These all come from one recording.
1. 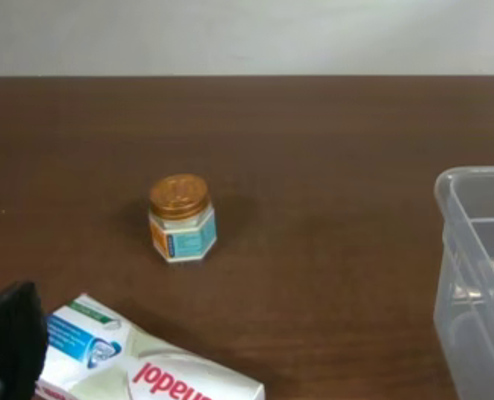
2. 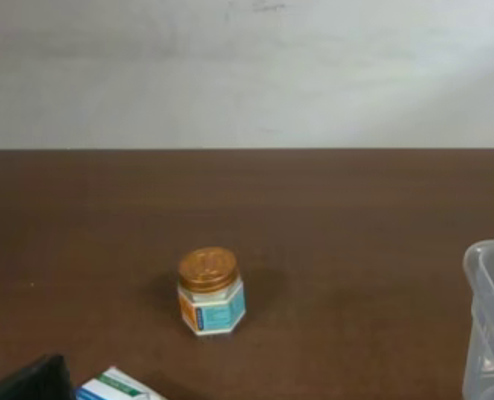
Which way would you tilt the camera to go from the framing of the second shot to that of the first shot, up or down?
down
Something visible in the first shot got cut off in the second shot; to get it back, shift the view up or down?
down
